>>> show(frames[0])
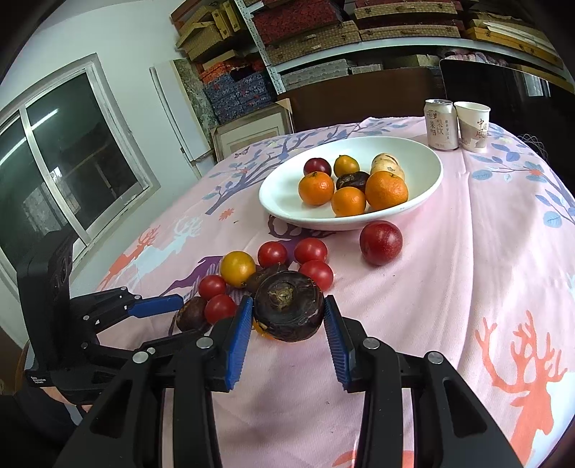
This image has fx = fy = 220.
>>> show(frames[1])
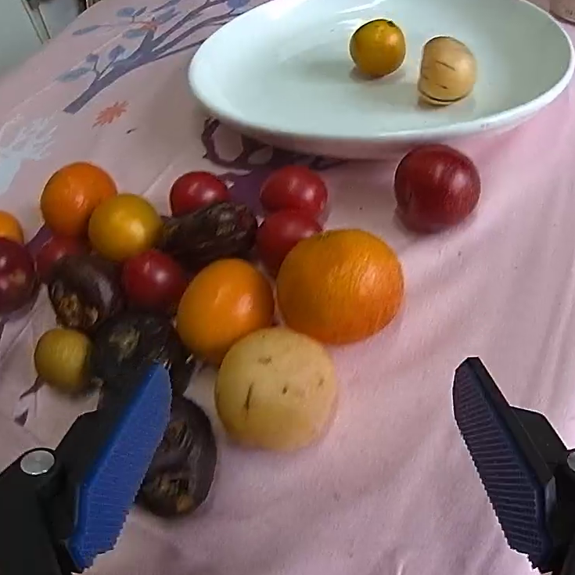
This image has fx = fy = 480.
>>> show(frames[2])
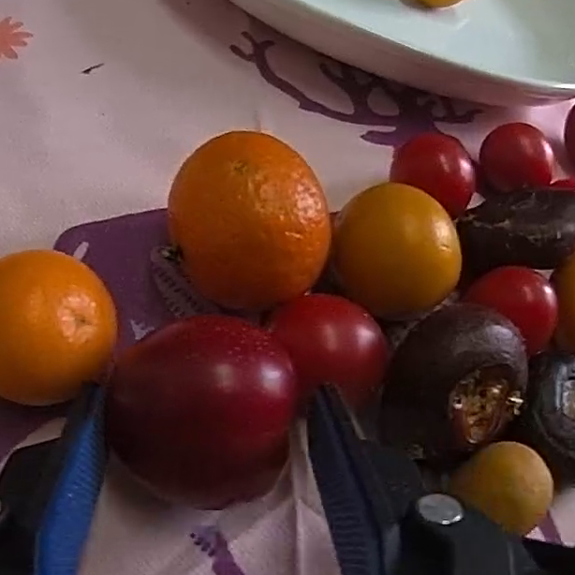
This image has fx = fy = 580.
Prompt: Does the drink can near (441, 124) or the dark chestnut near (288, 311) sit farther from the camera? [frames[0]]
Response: The drink can

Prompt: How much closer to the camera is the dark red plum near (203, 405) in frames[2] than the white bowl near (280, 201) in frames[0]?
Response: 7.8 inches

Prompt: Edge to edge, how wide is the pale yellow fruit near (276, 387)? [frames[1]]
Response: ~1.6 inches

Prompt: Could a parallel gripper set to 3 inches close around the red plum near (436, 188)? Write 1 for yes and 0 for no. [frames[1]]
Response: 1

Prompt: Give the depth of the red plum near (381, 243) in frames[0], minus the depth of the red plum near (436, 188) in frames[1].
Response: -1.1 inches

